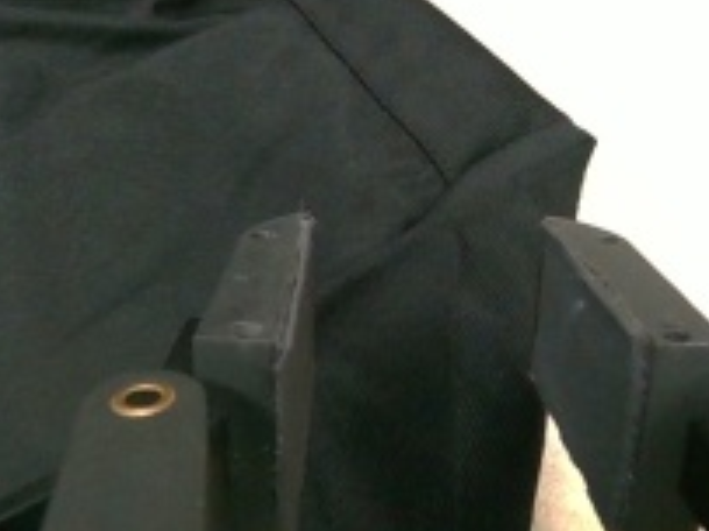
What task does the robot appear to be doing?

Handling or folding cloth

How far off is the shirt at pixel [1, 158] from the point at [438, 85]? Report lengths in cm.

It's about 7.4 cm.

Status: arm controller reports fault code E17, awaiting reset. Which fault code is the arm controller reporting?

E17

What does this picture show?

Two dark gripper fingers are spread apart over a piece of dark fabric with a visible seam, lying on a pale surface.

Where along the depth axis is the shirt at pixel [1, 158], counting from the camera? Report lengths in cm.

Somewhere near 12.3 cm.

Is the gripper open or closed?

The gripper is open, with a wide gap between its two fingers.

